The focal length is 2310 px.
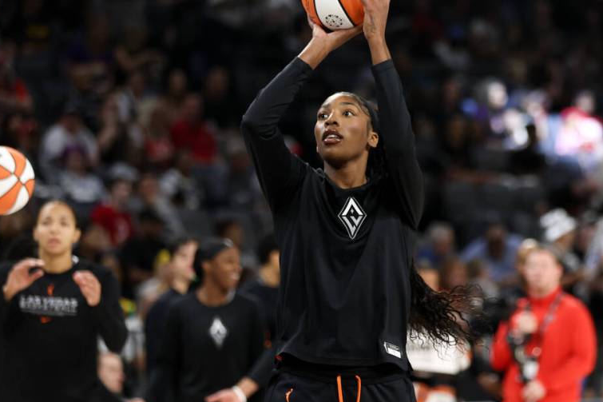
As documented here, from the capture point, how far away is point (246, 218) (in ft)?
81.8

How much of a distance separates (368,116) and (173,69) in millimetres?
20620

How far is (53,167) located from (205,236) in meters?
1.72

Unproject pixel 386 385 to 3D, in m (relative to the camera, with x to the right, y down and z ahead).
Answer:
(0.31, 0.67, 8.36)

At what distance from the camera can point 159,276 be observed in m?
20.6

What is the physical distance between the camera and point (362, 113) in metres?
8.83

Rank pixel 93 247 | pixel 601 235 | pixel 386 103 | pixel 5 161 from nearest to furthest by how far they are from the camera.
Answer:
pixel 386 103 → pixel 5 161 → pixel 93 247 → pixel 601 235

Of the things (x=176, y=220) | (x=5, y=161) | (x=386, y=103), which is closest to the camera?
(x=386, y=103)

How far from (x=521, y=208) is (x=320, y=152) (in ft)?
68.0

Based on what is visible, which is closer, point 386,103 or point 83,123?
point 386,103

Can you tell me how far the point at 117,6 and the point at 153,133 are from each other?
397 cm

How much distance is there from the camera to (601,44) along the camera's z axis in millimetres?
37797

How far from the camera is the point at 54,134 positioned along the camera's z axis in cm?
2435

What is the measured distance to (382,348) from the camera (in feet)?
27.2

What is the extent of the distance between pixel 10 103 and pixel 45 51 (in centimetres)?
310

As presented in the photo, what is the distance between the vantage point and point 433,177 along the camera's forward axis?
93.7 ft

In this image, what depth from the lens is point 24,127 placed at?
23.3m

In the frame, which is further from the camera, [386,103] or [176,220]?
[176,220]

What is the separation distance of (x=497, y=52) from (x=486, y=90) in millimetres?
2658

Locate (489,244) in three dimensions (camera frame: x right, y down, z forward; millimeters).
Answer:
(2079, 478, 25619)

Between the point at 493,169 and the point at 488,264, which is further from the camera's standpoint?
the point at 493,169

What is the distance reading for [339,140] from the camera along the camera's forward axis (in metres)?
8.68

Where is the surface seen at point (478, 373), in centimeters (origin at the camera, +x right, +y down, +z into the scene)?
(153, 149, 2002)
